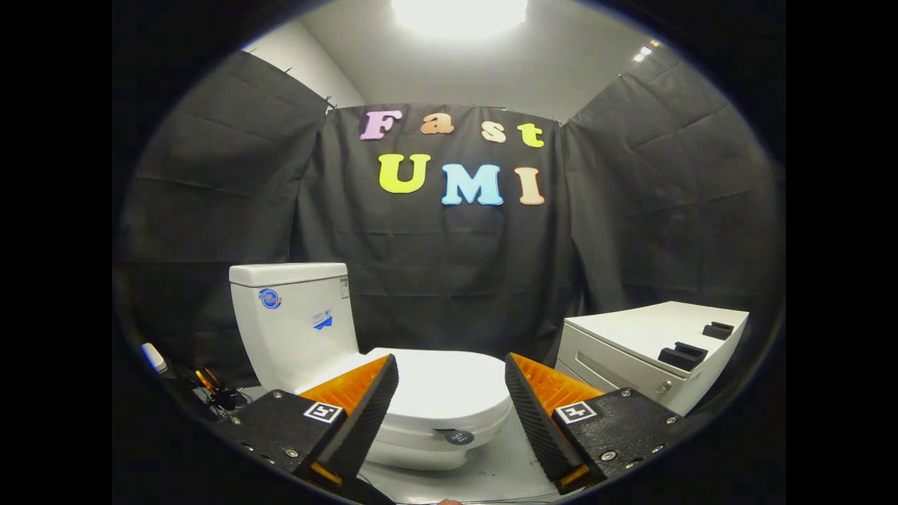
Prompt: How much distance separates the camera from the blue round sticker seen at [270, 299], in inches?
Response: The blue round sticker seen at [270, 299] sits about 13.8in away.

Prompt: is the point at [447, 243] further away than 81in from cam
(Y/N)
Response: N

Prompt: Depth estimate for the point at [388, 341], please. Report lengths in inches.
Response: That's 44.8in.

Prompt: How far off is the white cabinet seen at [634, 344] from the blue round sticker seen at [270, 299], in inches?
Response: 28.6in or so.

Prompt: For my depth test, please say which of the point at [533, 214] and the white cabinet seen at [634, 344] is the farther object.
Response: The point at [533, 214] is the more distant one.

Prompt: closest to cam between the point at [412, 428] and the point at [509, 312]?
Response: The point at [412, 428] is nearer the lens.

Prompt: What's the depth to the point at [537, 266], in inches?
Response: 47.2in from the camera.

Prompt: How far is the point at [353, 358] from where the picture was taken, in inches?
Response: Maybe 23.8in.

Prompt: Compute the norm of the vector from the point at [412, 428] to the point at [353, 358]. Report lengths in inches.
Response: About 15.5in apart.

